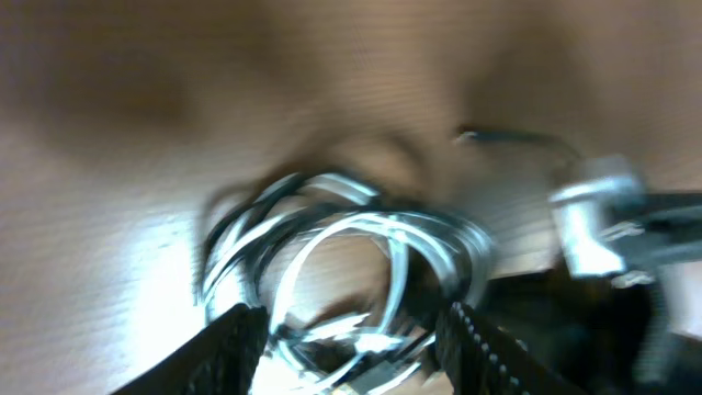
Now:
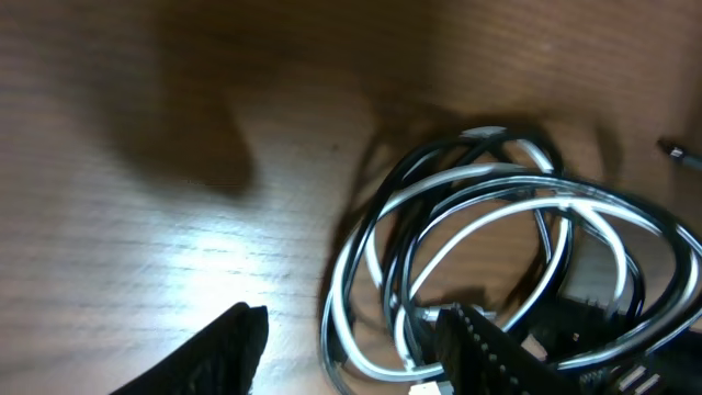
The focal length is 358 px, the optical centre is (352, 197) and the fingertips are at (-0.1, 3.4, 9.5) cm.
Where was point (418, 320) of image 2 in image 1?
[300, 342]
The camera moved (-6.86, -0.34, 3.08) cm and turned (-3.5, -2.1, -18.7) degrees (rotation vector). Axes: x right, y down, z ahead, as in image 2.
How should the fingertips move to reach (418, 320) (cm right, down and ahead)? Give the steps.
In image 1: (300, 342)
Lens distortion: small
Corrected for the turn = (300, 342) rotated by (3.5, 2.1, 18.7) degrees = (275, 295)
Disparity in x = 275 − 418 = -143 px
Pixels from centre = 275 − 352 = -77 px
Depth = (focal length × move right − pixels from centre × move ahead) ÷ disparity = (358 × (-6.86) − (-77) × 3.08) ÷ (-143) = (-2455.88 − (-237.16)) ÷ (-143) = -2218.72 ÷ (-143) = 15.5 cm
Right of the camera = (x − centre x) × depth ÷ focal length = (418 − 352) × 15.5 ÷ 358 = 2.9 cm
Down from the camera = (y − centre y) × depth ÷ focal length = (320 − 197) × 15.5 ÷ 358 = 5.3 cm
Offset = (right, down, depth) − fingertips = (2.9, 5.3, 15.5) − (-0.1, 3.4, 9.5) = (3.0, 1.9, 6.0) cm
If I closed now, would that point be between the fingertips? no
